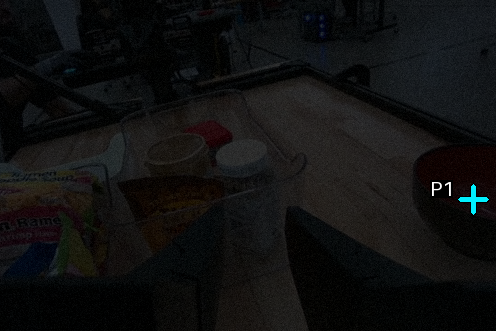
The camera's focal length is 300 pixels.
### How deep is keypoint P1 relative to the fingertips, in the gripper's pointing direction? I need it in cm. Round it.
14 centimetres

